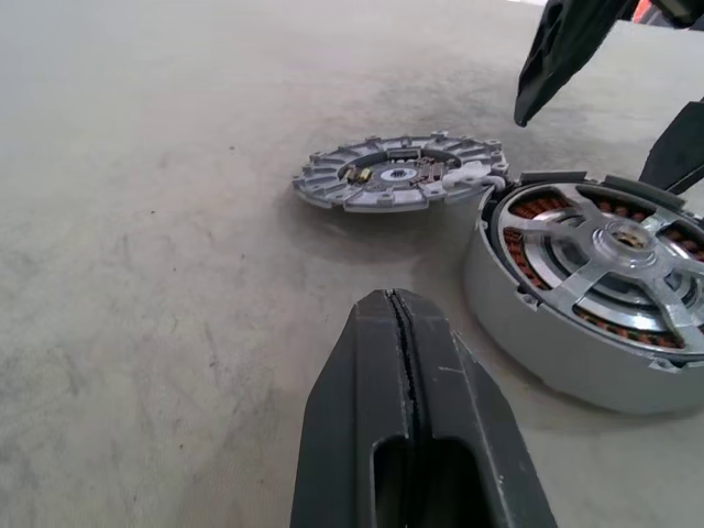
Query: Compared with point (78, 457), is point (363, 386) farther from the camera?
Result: no
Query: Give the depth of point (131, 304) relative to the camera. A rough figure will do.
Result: 12cm
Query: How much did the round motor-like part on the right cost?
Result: The photo can't tell me its price.
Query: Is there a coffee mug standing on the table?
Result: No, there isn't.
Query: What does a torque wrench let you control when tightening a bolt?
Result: How much turning force is applied.
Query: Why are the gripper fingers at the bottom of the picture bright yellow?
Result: The gripper fingers at the bottom are black, not bright yellow.
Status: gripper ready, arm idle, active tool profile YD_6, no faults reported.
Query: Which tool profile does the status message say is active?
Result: YD_6
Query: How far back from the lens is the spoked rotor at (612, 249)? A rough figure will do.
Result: 12cm
